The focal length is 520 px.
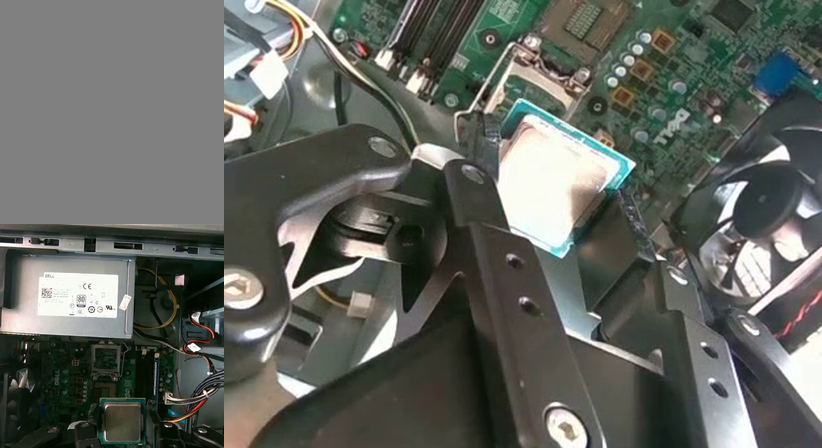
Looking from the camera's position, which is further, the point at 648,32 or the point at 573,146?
the point at 648,32

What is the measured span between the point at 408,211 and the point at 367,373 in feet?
0.152

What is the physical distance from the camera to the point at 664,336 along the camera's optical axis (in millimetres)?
104

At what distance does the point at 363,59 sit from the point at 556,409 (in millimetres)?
271

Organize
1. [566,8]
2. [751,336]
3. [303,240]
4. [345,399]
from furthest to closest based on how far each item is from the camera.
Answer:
[566,8], [751,336], [303,240], [345,399]

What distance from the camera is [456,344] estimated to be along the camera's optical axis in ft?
0.252

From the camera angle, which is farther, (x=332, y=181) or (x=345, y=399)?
(x=332, y=181)

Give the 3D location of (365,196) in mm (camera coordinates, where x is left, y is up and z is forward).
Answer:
(32, 6, 103)

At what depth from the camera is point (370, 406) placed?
0.205ft

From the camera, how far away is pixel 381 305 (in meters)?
0.285

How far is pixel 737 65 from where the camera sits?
0.981ft

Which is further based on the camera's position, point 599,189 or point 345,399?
point 599,189

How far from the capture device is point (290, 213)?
0.265 ft

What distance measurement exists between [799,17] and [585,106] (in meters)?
0.125

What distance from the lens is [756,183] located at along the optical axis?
0.245 m

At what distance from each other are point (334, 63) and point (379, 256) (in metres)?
0.217

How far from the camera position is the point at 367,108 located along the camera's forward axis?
0.321 metres

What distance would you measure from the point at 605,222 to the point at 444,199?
60mm

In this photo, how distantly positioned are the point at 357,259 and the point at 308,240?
0.015 m

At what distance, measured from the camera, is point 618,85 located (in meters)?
0.304

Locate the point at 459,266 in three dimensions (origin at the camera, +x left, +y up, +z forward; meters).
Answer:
(0.011, -0.007, 0.092)

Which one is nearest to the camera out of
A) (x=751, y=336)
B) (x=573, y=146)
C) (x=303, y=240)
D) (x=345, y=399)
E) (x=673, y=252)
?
(x=345, y=399)

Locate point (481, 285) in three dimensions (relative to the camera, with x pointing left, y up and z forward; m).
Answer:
(0.007, -0.010, 0.082)
